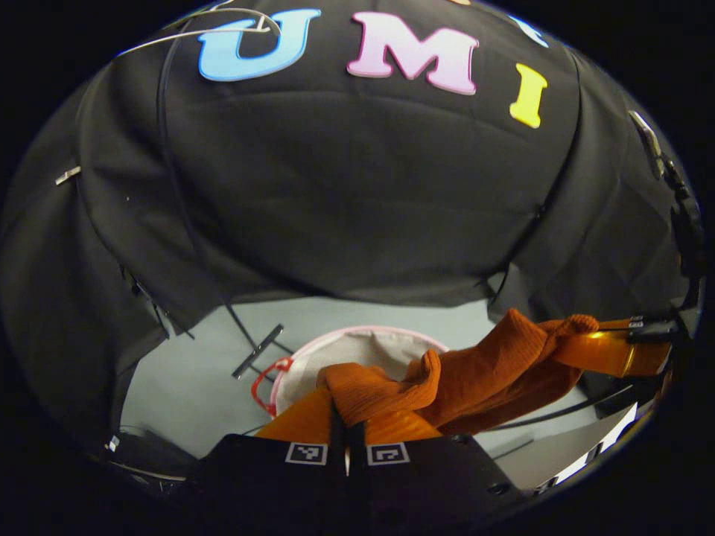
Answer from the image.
Say which is nearer to the lens: the spot at pixel x=159, y=235 or the spot at pixel x=214, y=330. -> spot at pixel x=159, y=235
How far is the grey floor located at x=185, y=379 from where the picture was taken in cm? Leave out the unit. -> 68.9
Tell which is farther away: the spot at pixel x=176, y=269 or the spot at pixel x=404, y=132. -> spot at pixel x=176, y=269
Does the spot at pixel x=485, y=162 fall at a range of less than 100cm from the camera? (Y/N) -> Y
Work out how far the spot at pixel x=214, y=330 is from the grey floor located at x=185, y=379. Measure in cm. Leave out the unit. -> 29.2
Looking at this photo, is the spot at pixel x=450, y=212 farther from the camera than the spot at pixel x=410, y=287? (Y/N) -> N
how far away is the spot at pixel x=404, y=132 from the spot at pixel x=485, y=162
Measure in cm. Leave out the unit. -> 24.8
In three-dimensional space, how far apart are the spot at pixel x=410, y=287 and the spot at pixel x=176, y=269 in cm? Leave out the unit. -> 89.8
